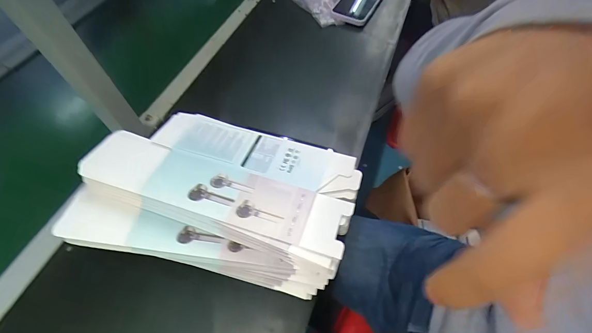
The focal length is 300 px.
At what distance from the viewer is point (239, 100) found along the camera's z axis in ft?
2.520

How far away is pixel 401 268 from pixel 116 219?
1.274 ft

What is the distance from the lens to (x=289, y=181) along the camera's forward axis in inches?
11.77

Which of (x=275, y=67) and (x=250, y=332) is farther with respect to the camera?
(x=275, y=67)

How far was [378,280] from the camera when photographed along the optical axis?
471 millimetres

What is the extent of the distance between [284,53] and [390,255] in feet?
1.519

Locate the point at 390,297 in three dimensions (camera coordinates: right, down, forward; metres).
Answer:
(0.144, 0.199, 0.460)

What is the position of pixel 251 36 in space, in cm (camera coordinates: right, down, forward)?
(-9.3, -27.3, 63.7)

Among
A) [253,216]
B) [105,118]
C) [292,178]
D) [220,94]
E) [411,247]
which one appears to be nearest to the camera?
[253,216]

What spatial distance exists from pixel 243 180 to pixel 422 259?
0.322 m

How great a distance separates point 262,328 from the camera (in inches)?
12.43

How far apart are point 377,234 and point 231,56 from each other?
46.4 centimetres

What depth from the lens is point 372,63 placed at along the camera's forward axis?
74.8cm

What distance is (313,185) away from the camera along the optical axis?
0.977 feet

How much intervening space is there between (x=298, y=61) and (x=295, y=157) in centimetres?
44.5

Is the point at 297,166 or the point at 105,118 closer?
the point at 297,166

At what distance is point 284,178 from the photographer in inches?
11.85

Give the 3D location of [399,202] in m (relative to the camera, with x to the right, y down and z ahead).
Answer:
(0.322, 0.111, 0.940)

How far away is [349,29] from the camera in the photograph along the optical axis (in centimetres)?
62.3

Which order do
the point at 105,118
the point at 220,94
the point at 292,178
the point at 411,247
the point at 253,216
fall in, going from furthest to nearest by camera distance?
1. the point at 220,94
2. the point at 411,247
3. the point at 105,118
4. the point at 292,178
5. the point at 253,216

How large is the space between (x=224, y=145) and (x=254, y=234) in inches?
4.45

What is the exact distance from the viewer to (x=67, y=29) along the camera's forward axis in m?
0.314

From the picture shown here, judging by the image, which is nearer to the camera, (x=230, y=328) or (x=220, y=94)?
(x=230, y=328)
